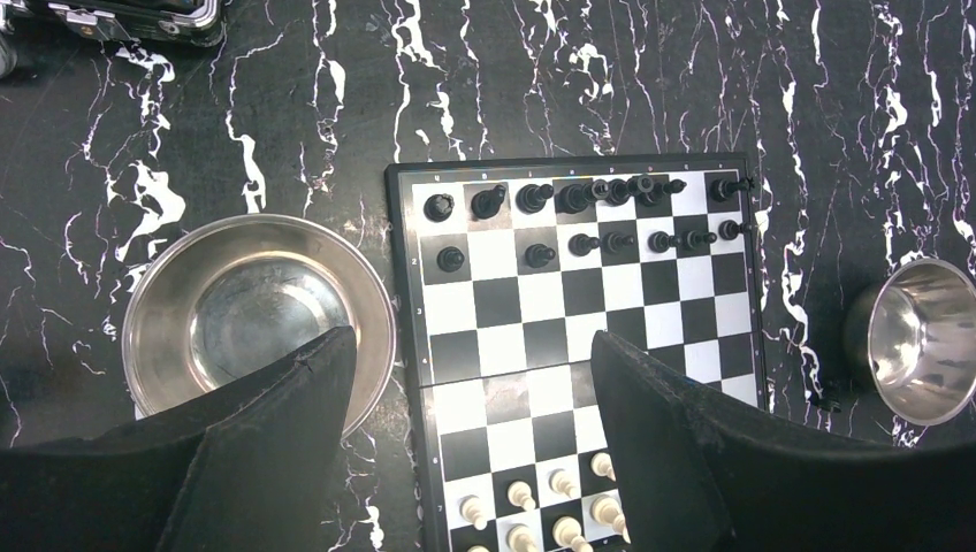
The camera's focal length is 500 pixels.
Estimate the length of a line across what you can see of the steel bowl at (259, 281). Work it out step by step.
Actual size ~ 13.7 cm
Opposite edges: (128, 306), (395, 334)
Size in the image = sqrt((395 - 128)**2 + (334 - 306)**2) = 268 px
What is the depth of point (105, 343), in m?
0.283
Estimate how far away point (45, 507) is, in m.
0.048
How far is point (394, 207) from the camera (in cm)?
31.6
